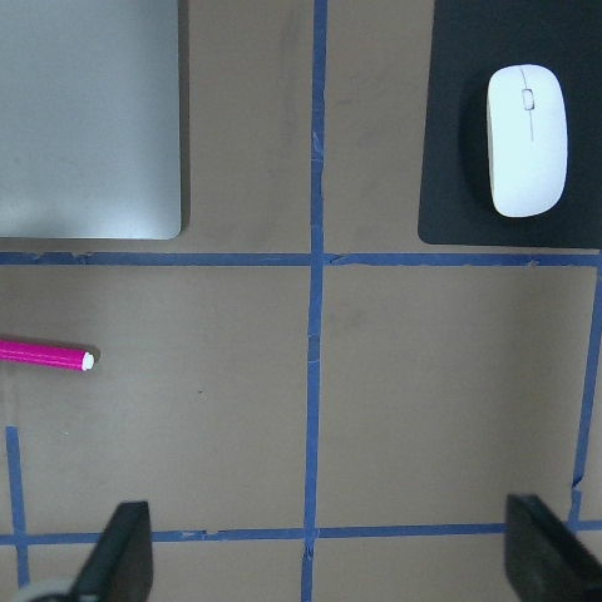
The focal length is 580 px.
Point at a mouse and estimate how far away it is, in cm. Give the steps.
Pixel: (527, 132)
Edge pixels: (524, 64), (530, 216)
Size in pixels = sqrt((530 - 524)^2 + (216 - 64)^2) = 152 px
Real size: about 11.2 cm
Depth = focal length * real size / size in pixels = 580 * 11.2 / 152 = 42.7 cm
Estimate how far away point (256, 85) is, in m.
0.44
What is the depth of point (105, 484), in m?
0.49
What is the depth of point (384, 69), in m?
0.44
